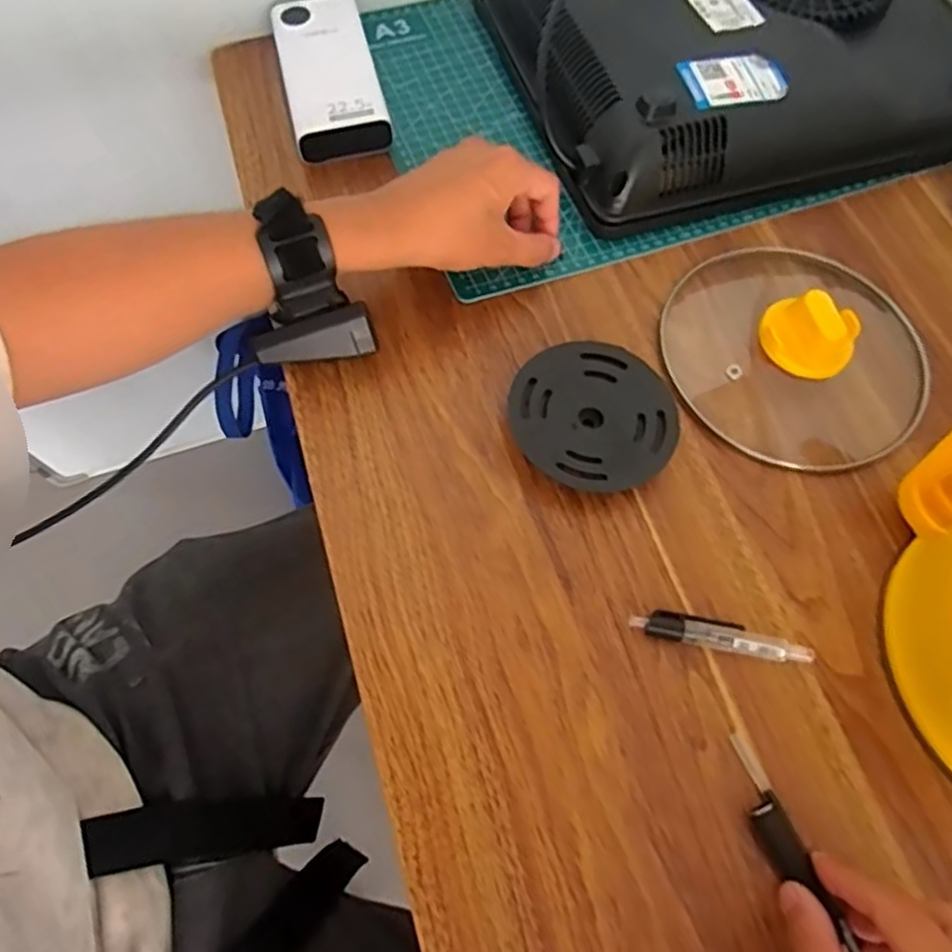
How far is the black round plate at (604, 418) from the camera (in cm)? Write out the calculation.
Edges: (507, 418), (679, 418)
Real size across the line of sight ≈ 10.0 cm
Size in the image = 679 - 507 = 172 px
Focal length ≈ 690 px
Depth = focal length × real size / size in the image = 690 × 10.0 / 172 = 40.1 cm
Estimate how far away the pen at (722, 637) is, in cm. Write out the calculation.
Edges: (630, 618), (815, 659)
Real size across the line of sight ≈ 9.7 cm
Size in the image = √((815 - 630)² + (659 - 618)²) = 189 px
Depth = focal length × real size / size in the image = 690 × 9.7 / 189 = 35.4 cm
